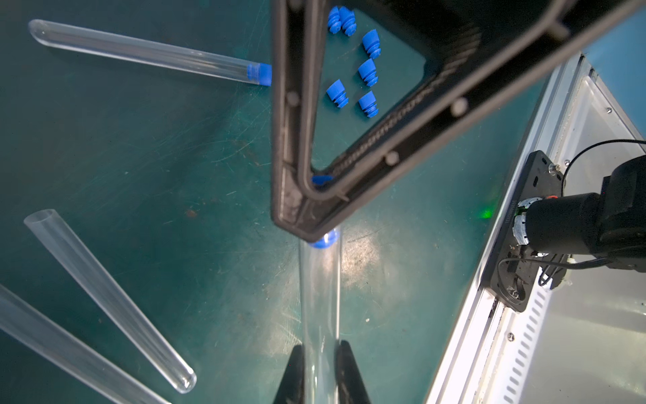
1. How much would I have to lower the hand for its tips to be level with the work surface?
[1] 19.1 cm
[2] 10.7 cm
[2]
